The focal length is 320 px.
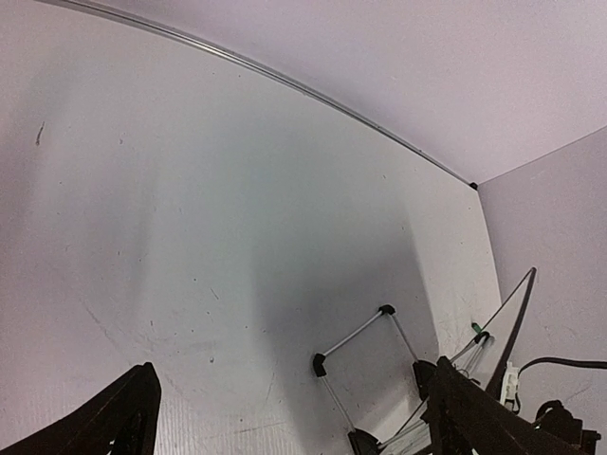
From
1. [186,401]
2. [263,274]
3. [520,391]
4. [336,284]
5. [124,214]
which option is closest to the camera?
[186,401]

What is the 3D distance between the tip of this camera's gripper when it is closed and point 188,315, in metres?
0.199

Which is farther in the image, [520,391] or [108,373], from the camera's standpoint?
[520,391]

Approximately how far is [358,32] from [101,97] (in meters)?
0.354

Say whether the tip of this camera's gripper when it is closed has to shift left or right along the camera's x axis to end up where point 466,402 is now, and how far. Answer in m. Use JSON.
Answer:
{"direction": "right", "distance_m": 0.045}

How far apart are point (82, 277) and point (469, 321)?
0.650 meters

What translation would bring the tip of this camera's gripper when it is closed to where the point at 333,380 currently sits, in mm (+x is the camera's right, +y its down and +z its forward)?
(43, 127, 239)

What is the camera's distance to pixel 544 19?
332 millimetres

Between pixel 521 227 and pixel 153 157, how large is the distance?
34.48 inches

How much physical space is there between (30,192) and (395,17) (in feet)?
1.585

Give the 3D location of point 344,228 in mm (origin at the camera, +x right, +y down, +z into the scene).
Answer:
(65, 10, 424)

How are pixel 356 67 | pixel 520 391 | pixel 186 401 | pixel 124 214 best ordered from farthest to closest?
1. pixel 520 391
2. pixel 356 67
3. pixel 124 214
4. pixel 186 401

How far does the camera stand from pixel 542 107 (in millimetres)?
524

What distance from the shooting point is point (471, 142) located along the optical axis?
659mm

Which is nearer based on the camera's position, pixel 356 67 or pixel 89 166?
pixel 89 166

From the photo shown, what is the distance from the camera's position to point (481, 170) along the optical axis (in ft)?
2.542

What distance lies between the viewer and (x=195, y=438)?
0.227 m

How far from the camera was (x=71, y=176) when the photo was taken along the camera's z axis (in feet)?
0.781

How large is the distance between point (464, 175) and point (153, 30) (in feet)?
2.656

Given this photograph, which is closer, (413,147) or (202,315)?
(202,315)

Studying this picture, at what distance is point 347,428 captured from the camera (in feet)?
1.049

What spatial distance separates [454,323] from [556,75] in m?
0.521

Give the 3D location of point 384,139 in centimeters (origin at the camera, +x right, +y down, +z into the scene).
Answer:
(16.6, -15.2, 57.4)

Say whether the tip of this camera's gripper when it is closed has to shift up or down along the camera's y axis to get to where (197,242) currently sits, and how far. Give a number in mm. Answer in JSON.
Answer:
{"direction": "up", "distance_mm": 32}

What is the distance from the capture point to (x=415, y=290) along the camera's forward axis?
0.480 metres

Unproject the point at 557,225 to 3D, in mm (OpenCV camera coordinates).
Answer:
(677, 9, 646)

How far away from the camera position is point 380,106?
22.11 inches
